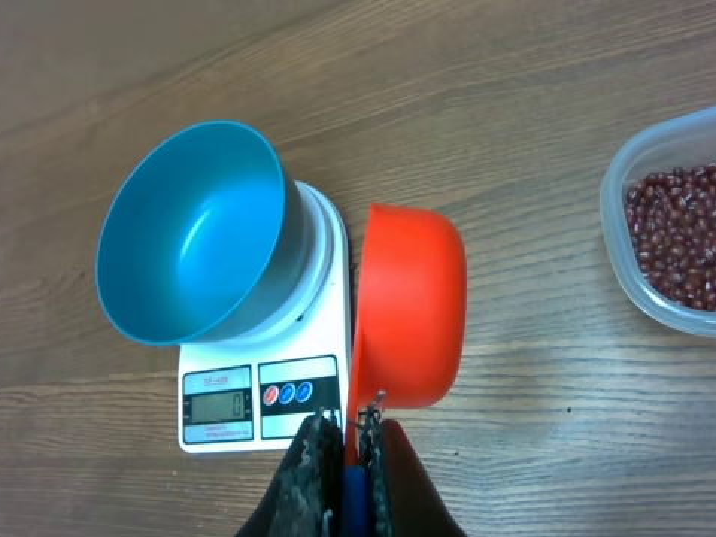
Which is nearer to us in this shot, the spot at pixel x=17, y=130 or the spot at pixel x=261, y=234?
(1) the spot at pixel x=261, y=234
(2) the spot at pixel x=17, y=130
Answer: (1) the spot at pixel x=261, y=234
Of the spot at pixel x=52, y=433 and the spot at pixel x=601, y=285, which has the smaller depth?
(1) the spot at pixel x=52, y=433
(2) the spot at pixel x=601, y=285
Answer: (2) the spot at pixel x=601, y=285
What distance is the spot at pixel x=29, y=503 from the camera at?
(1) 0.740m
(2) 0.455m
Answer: (2) 0.455m
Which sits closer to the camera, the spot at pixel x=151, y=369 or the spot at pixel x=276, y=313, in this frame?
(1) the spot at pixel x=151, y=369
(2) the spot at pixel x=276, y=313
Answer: (2) the spot at pixel x=276, y=313
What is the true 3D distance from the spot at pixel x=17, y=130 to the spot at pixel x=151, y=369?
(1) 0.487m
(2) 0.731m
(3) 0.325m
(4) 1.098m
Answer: (1) 0.487m
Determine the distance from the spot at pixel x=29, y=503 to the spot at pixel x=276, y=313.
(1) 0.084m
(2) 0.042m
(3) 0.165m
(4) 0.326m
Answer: (4) 0.326m
